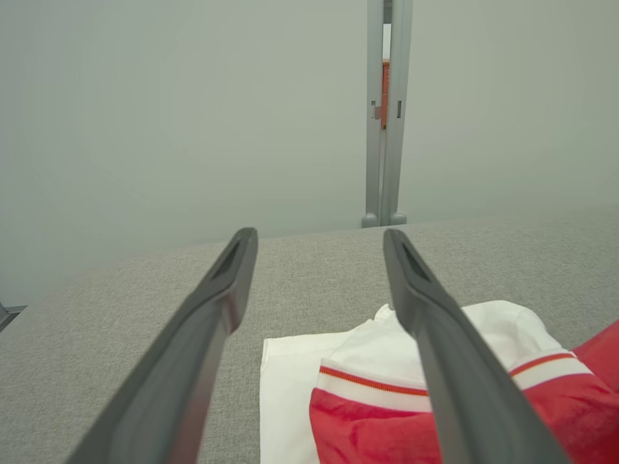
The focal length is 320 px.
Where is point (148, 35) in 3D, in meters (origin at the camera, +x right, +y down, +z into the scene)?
(-0.294, -0.359, 0.554)

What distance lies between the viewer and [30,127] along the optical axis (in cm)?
60.6

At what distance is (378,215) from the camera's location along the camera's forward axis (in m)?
0.77

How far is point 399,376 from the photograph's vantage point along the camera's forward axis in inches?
7.24

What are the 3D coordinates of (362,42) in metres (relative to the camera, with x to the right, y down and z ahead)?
(0.103, -0.366, 0.589)

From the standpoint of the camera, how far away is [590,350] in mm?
182

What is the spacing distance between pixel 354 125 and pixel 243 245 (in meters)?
0.62

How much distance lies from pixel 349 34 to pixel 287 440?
25.22 inches

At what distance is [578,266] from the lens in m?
0.33

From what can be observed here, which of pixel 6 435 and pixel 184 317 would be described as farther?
pixel 6 435

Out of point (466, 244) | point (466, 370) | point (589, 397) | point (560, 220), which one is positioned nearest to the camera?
point (466, 370)

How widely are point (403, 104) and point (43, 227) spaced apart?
851 millimetres

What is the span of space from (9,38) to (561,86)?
1.09 m

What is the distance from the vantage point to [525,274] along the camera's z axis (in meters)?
0.33

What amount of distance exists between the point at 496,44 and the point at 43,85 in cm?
88.4

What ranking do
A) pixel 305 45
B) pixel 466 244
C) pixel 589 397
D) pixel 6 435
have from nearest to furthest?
1. pixel 589 397
2. pixel 6 435
3. pixel 466 244
4. pixel 305 45

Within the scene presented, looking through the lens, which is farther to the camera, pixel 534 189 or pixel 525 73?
pixel 534 189

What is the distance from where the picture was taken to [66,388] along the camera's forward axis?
25.2 centimetres

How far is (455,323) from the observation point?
7.3 cm

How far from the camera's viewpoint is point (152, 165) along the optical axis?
2.185 feet

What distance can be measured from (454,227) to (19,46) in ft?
2.67

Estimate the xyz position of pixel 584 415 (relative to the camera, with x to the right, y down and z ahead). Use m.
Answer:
(0.137, 0.092, 0.152)
